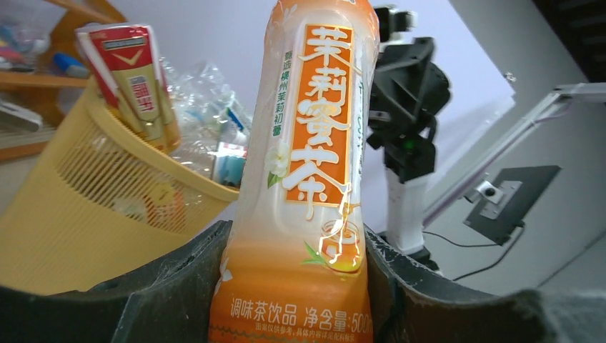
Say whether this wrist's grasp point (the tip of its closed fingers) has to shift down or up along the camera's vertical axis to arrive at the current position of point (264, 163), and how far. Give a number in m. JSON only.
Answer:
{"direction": "up", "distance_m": 0.028}

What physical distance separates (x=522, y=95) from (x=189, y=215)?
2583 mm

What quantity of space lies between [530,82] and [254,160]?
274.1cm

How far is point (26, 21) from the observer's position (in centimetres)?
54.1

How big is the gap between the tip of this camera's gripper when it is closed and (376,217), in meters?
0.80

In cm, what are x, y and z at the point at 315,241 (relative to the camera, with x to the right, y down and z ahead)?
(0.3, 2.1, 9.7)

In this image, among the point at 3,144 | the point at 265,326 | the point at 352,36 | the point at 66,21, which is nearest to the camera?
the point at 265,326

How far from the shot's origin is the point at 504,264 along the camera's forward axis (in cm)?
262.9

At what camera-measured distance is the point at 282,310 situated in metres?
0.09

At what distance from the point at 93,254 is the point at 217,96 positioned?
0.28 m

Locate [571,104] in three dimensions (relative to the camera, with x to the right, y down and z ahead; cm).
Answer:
(66.7, -17.7, 76.8)

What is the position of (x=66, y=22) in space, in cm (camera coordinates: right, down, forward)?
(-51.7, -32.7, 65.4)

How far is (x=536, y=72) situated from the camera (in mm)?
2195

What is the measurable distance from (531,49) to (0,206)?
9.251 ft

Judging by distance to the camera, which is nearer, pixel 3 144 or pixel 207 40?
pixel 3 144

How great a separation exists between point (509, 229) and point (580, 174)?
8.365 feet

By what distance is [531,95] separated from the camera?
223.3 cm

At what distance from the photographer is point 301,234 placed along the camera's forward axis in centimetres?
9.8

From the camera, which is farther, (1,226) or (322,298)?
(1,226)

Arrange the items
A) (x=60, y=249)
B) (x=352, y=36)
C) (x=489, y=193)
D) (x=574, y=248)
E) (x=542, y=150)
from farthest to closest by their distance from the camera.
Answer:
(x=574, y=248) > (x=542, y=150) > (x=489, y=193) > (x=60, y=249) > (x=352, y=36)

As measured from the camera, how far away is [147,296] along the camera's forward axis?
6.4cm

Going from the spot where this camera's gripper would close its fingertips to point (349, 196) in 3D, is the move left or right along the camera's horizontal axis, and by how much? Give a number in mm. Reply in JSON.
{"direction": "right", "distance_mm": 22}

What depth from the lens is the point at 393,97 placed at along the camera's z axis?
1.005 feet

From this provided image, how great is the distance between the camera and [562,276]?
2.67 m

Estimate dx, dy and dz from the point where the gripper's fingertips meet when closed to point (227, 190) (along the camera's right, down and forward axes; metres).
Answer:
(-0.099, -0.003, 0.263)

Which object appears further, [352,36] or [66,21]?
[66,21]

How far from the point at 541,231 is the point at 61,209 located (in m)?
3.22
